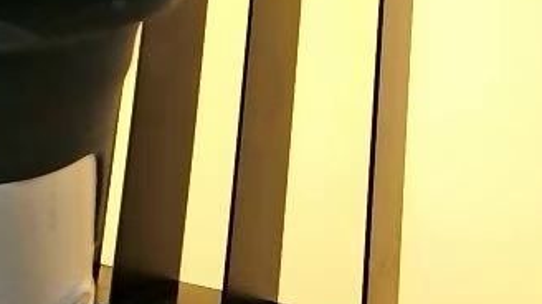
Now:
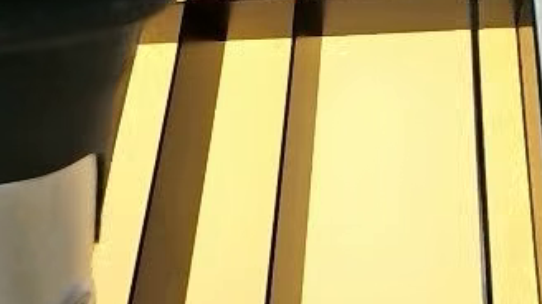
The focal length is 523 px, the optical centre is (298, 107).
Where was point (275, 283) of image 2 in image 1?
[384, 112]
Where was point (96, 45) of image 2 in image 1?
on the gripper
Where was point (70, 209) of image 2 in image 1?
on the gripper
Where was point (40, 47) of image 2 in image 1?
on the gripper
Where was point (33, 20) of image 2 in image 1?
on the gripper
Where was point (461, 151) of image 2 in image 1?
out of view
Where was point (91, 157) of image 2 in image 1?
on the gripper
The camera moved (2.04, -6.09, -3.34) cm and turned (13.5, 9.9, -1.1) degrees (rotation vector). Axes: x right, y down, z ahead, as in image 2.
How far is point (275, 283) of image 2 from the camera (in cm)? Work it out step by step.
In image 1: (384, 112)
Lens distortion: small
Without the rotation = (384, 112) rotated by (-13.5, -9.9, 1.1) degrees = (292, 238)
Disparity in y = 238 - 283 = -45 px
Pixels from centre = 238 - 107 = 131 px
Depth = (focal length * move down - pixels from centre * move ahead) / disparity = (523 * (-6.09) - 131 * (-3.34)) / (-45) = (-3185.07 - (-437.54)) / (-45) = -2747.53 / (-45) = 61.1 cm
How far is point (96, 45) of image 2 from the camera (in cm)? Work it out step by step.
In image 1: it moves with the camera, so can't triangulate
Estimated depth ≈ 5.3 cm
